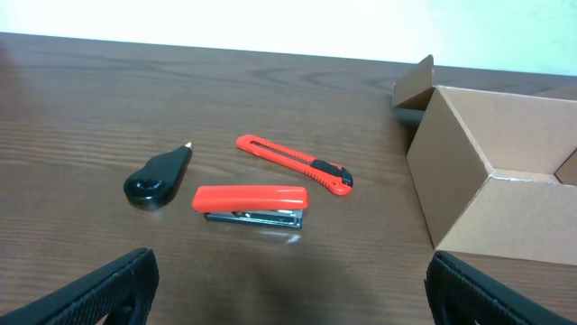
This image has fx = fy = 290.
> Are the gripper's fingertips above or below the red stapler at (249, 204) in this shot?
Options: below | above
below
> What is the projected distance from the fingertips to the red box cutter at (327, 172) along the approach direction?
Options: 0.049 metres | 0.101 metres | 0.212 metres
0.212 metres
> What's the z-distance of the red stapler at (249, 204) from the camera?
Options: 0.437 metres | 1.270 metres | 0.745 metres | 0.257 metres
0.257 metres
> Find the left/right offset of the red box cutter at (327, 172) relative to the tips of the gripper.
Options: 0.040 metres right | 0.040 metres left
0.040 metres right
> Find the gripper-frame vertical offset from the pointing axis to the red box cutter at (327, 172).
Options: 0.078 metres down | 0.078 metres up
0.078 metres down
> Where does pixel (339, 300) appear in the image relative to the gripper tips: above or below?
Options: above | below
below
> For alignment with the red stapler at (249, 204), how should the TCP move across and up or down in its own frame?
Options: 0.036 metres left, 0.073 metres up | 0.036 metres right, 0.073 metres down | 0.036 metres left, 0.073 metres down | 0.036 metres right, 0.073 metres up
0.036 metres left, 0.073 metres down
